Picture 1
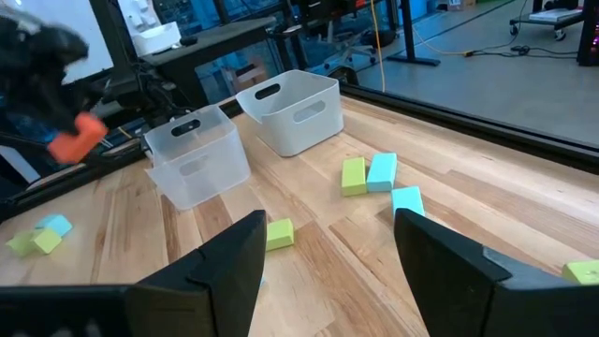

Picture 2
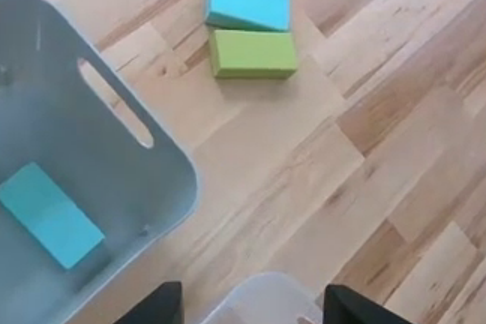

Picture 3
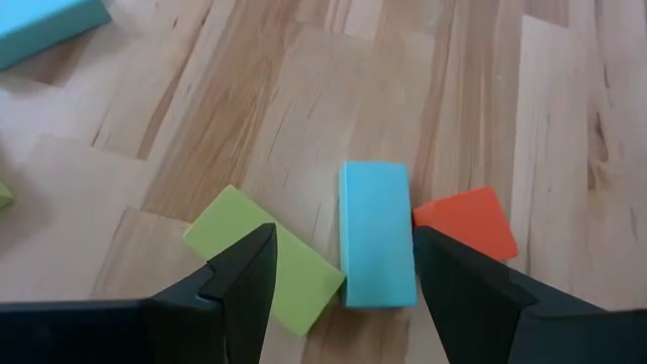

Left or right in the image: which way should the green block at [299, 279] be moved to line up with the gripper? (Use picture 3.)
right
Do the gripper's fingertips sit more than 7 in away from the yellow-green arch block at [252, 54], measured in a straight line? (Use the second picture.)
yep
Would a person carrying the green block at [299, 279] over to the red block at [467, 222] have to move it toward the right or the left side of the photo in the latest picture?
right
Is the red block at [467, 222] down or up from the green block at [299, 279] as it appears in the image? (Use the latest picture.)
up
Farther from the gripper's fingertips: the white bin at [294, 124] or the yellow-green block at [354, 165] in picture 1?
white bin
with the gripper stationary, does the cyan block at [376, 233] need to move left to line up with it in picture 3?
yep
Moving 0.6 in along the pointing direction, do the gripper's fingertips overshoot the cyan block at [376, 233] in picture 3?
nope
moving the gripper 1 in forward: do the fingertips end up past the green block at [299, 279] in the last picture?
yep
